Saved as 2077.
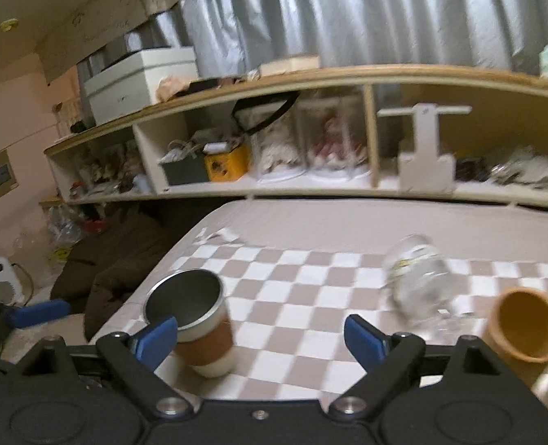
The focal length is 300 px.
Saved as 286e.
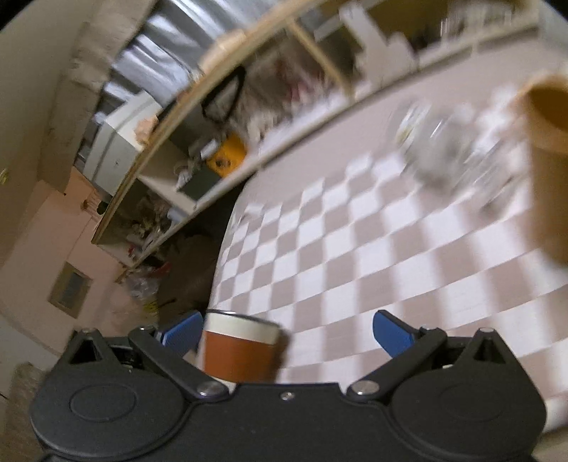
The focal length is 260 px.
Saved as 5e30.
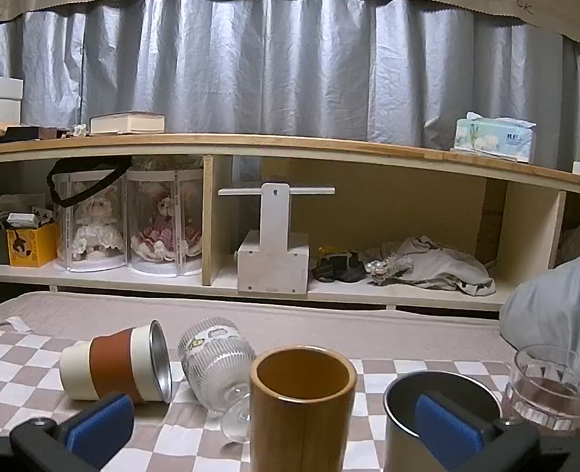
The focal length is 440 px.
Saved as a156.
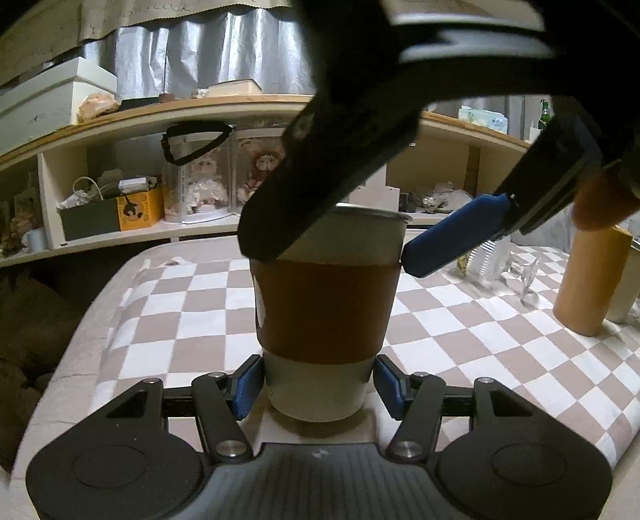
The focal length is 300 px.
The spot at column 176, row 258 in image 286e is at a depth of 0.981 meters.
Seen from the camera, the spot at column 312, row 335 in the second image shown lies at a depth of 0.258 meters.
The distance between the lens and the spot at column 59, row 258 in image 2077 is 1.132 meters.
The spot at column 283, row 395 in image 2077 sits 0.265 meters from the camera.
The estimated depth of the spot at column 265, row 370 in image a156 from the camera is 0.139 meters.
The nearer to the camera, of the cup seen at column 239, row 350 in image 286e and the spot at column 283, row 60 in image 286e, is the cup seen at column 239, row 350 in image 286e.
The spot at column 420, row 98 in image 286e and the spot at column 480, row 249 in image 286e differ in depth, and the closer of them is the spot at column 480, row 249 in image 286e.
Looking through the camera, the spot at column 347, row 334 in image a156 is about 0.118 meters away.
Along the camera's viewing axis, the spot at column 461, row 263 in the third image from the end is 0.189 meters out.
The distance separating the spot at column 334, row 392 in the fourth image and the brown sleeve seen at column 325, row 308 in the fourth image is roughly 0.042 meters.
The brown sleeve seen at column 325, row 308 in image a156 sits 0.112 meters from the camera.
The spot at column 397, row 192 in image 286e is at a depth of 0.279 meters.
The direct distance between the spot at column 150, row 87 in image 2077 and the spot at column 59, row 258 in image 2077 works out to 0.907 meters.
